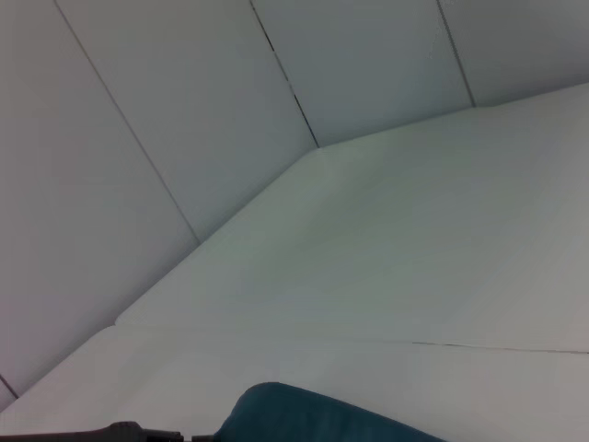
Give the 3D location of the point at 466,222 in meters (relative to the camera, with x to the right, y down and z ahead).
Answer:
(0.187, -0.001, 0.628)

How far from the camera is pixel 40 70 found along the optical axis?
842 millimetres

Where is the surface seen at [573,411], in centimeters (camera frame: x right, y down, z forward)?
(17.1, 11.7, 35.1)

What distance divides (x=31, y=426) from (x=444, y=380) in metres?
0.525

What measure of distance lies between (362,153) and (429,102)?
0.493ft

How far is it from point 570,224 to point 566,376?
7.92 inches

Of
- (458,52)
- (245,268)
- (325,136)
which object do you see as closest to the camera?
(245,268)

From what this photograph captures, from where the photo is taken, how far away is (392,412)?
1.380 feet

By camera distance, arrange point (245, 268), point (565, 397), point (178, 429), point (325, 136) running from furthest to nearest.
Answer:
1. point (325, 136)
2. point (245, 268)
3. point (178, 429)
4. point (565, 397)

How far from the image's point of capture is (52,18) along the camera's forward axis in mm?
853

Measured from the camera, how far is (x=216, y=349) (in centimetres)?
63.7

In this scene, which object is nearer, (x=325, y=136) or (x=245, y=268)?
(x=245, y=268)

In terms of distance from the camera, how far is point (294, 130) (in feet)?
3.976

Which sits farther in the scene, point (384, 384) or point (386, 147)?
point (386, 147)

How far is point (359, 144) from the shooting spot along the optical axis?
1.108m

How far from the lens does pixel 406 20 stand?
0.958 metres

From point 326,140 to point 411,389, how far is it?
0.849m

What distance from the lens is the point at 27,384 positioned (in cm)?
81.3

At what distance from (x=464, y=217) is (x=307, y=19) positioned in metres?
0.606

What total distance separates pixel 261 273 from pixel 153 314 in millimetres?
184

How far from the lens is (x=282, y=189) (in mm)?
1079

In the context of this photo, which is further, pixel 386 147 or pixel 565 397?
pixel 386 147

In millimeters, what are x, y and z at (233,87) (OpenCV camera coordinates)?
(-130, -266, 1098)
